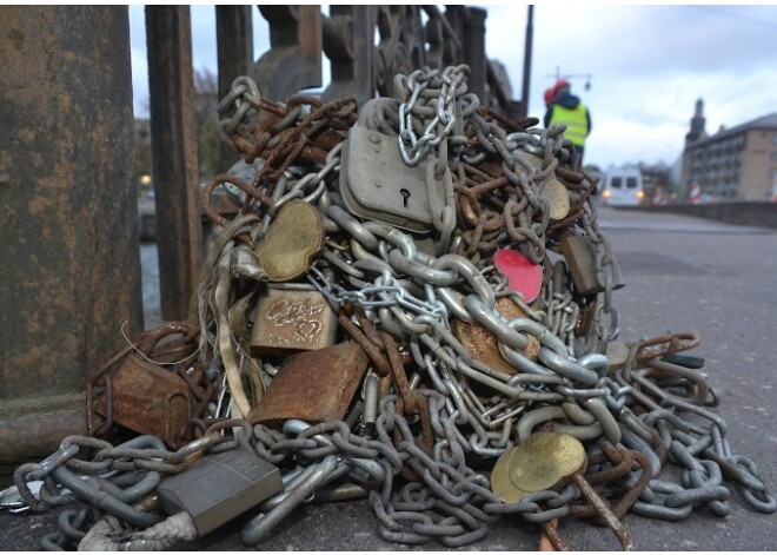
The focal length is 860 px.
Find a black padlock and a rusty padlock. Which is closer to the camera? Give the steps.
Black padlock: pixel (219, 488), depth: about 52.8 cm
Rusty padlock: pixel (151, 387), depth: about 63.2 cm
Compare the depths: 52.8 < 63.2
Answer: black padlock
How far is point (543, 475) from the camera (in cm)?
56.1
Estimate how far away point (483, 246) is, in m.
0.687
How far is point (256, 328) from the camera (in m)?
0.660
